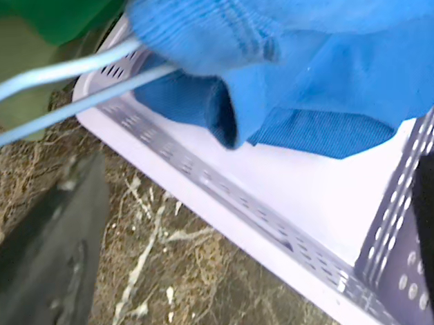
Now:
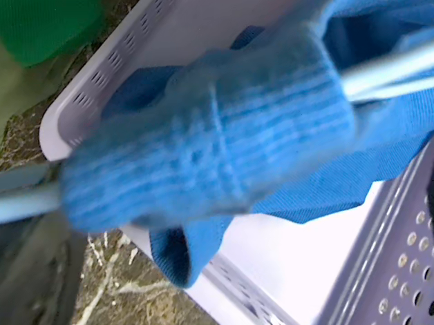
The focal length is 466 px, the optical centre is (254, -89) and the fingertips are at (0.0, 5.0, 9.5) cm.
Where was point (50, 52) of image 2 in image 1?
[79, 30]
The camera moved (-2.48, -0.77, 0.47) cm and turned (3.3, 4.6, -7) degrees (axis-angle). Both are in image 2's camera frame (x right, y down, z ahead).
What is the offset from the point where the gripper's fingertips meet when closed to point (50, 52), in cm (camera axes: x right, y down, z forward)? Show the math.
Same point in image 1: (79, 30)
Lens distortion: small
With the camera's turn undone = (79, 30) rotated by (-3.3, -4.6, 7) degrees = (16, 38)
Disparity in x = 16 - 50 = -34 px
Pixels from centre = 16 - 254 = -238 px
Depth = (focal length · move right - pixels from centre · move ahead) / disparity = (466 · (-2.48) - (-238) · 0.47) / (-34) = (-1155.68 - (-111.86)) / (-34) = -1043.82 / (-34) = 30.7 cm
Right of the camera ≈ -13.4 cm
Down from the camera ≈ 8.7 cm
From the fingertips = (right, down, depth) - fingertips = (-13.4, 8.7, 30.7) - (0.0, 5.0, 9.5) = (-13.4, 3.7, 21.2) cm
Would the fingertips close on that exact spot? no
